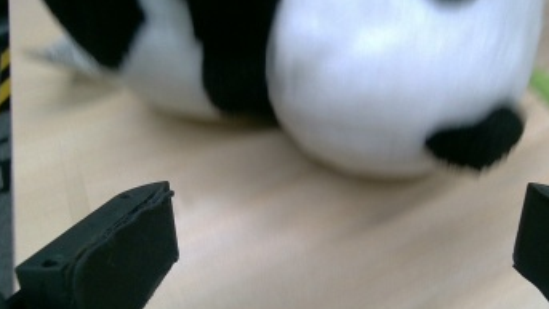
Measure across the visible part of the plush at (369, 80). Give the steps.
Real span ≈ 17.3 cm
Opposite edges: (119, 80), (528, 80)
Span in pixels = 528 - 119 = 409 px
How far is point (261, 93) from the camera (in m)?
0.158
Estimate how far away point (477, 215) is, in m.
0.177
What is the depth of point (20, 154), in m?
0.200
